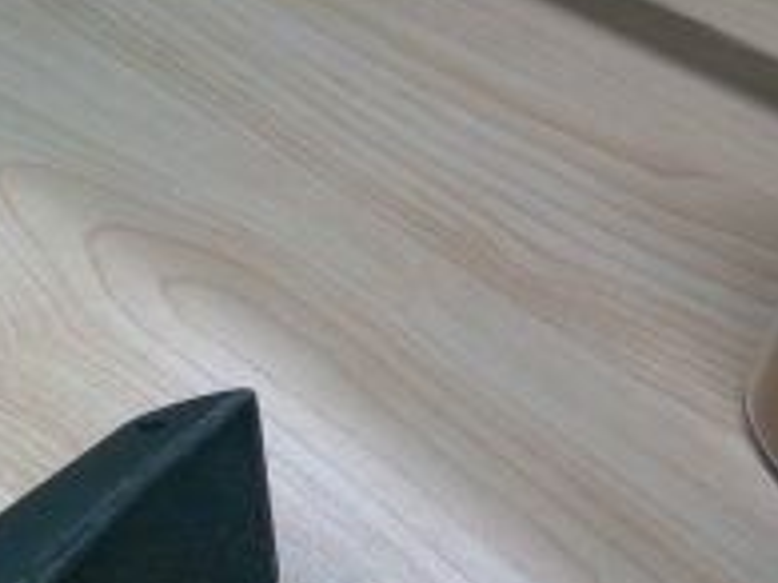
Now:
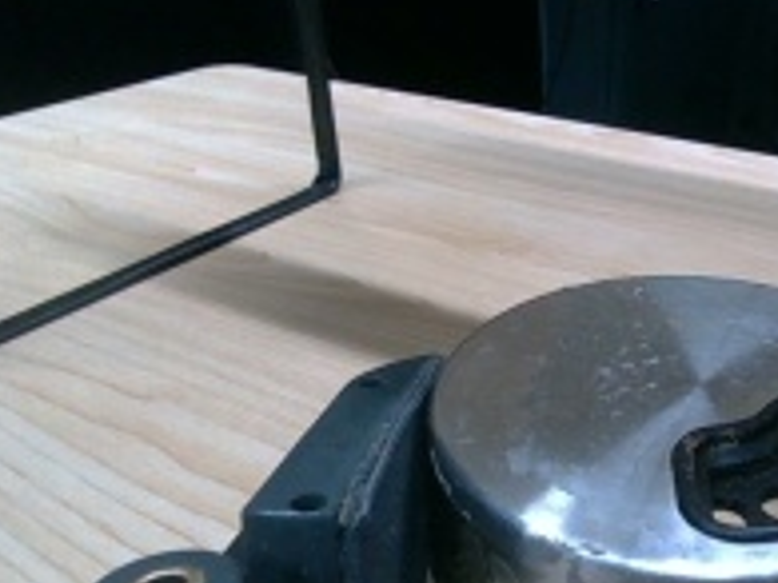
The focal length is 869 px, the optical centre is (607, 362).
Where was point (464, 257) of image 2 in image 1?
out of view
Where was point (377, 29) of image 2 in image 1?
out of view
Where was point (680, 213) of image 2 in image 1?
out of view
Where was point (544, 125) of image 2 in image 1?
out of view
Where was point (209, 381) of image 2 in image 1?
out of view
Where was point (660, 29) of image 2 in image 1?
out of view
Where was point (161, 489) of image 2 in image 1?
[383, 63]
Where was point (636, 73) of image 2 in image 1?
out of view
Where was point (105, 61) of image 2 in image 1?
out of view
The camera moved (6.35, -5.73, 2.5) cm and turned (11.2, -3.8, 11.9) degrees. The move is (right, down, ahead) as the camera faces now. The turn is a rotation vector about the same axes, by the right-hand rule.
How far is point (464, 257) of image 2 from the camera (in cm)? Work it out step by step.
Same point in image 1: out of view, so can't triangulate
Depth by eye: about 36.2 cm
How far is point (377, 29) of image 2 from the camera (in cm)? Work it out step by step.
Same point in image 1: out of view, so can't triangulate
Depth by eye: about 144.1 cm
